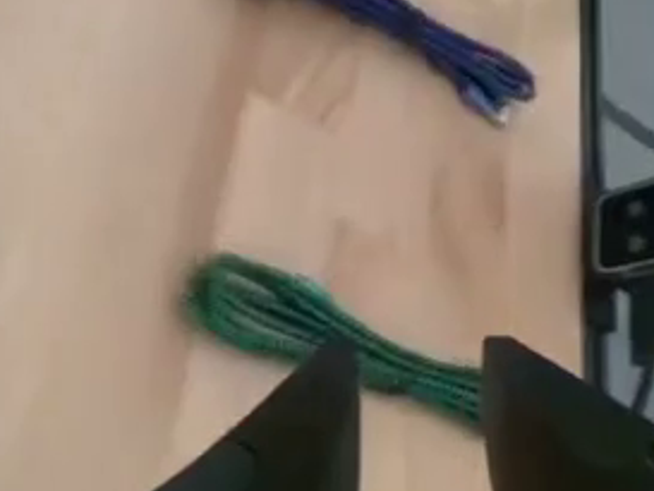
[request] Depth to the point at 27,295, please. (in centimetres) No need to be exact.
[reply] approximately 22 centimetres
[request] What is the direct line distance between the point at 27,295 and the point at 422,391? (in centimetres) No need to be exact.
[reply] approximately 15 centimetres
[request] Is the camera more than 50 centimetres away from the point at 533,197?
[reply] no
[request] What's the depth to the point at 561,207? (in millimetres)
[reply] approximately 388 millimetres
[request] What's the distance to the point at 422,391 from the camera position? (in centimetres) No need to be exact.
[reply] approximately 29 centimetres
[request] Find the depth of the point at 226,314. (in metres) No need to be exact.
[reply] approximately 0.25 metres
